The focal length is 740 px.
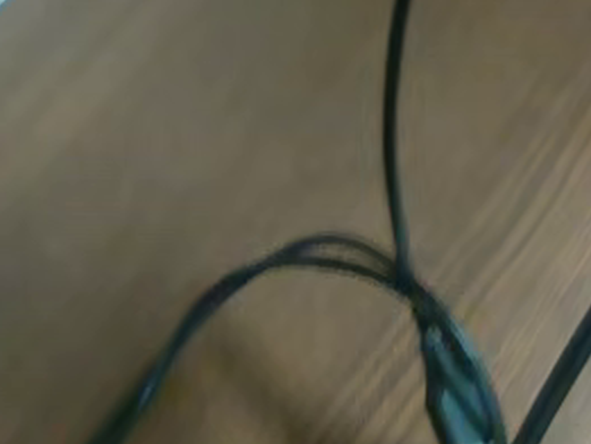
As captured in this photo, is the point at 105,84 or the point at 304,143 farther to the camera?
the point at 105,84

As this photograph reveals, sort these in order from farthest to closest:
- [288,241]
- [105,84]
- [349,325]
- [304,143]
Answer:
[105,84], [304,143], [288,241], [349,325]

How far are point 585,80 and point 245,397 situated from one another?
10.16 inches

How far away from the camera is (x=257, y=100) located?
45.7 centimetres

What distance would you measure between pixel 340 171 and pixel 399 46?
97mm

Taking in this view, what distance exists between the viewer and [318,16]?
1.600 ft

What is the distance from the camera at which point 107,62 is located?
1.623ft

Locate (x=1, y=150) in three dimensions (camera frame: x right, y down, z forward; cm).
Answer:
(-19.3, -4.7, 46.7)

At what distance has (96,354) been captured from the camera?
0.379 metres

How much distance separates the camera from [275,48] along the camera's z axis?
479 millimetres

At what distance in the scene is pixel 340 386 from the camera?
35.4 centimetres

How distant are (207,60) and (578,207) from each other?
0.793 feet

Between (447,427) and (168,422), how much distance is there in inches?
5.24

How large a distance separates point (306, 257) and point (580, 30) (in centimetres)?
21.2

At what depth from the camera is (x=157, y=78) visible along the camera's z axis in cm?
48.0

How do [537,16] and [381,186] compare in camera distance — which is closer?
[381,186]

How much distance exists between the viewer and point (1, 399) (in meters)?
0.372

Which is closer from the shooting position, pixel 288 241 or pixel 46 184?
pixel 288 241

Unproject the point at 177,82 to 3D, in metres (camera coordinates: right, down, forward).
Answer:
(-0.077, -0.090, 0.475)

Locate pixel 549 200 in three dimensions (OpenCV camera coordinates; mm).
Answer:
(129, -11, 394)

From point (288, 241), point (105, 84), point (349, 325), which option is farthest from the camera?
point (105, 84)

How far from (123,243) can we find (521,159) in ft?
0.731

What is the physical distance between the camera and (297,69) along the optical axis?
0.467 meters
